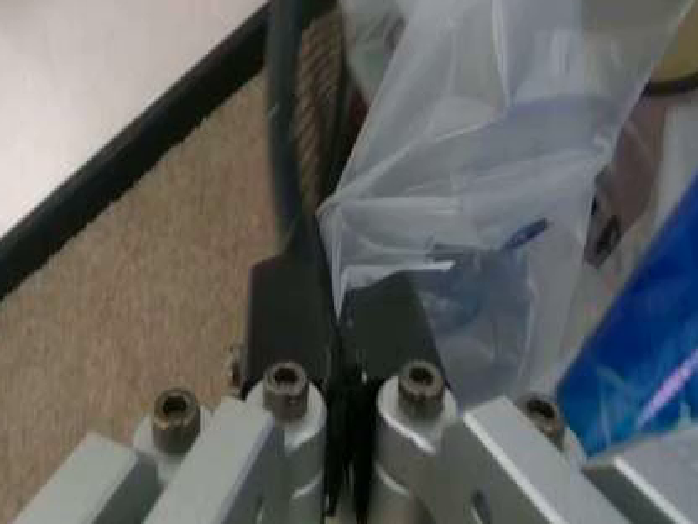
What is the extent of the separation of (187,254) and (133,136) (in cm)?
9.2

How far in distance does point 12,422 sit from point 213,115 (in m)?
0.278

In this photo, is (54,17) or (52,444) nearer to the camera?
(54,17)

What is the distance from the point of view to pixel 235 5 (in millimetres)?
457

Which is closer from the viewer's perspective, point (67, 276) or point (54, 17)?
point (54, 17)

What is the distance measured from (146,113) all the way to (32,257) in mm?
147

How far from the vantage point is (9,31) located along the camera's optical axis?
33.1 cm

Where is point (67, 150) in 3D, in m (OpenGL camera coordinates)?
(-0.233, 0.069, -0.426)

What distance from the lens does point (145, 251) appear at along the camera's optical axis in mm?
483

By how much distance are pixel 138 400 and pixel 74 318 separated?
0.287 feet

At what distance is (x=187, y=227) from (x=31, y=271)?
15.1cm

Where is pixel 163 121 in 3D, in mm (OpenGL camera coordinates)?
(-168, 95, -478)

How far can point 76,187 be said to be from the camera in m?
0.453

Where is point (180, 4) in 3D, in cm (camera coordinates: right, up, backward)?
(-13.3, 15.3, -41.6)

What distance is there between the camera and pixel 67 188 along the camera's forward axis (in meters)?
0.449

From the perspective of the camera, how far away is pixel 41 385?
45.3 cm

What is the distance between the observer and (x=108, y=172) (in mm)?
469

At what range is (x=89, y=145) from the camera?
0.438 metres

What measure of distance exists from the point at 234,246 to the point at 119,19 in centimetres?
17.2

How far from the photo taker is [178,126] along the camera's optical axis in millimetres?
494
